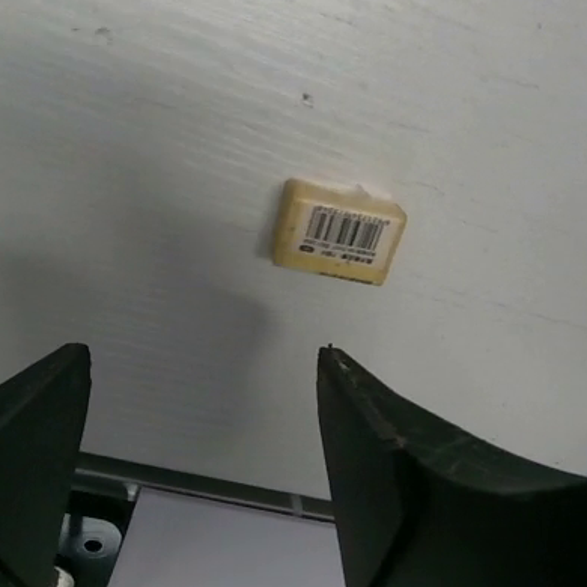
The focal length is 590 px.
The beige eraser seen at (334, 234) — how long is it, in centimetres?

3.3 cm

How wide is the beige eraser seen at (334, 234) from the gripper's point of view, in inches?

0.9 in

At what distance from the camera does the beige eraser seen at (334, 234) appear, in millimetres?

157 mm

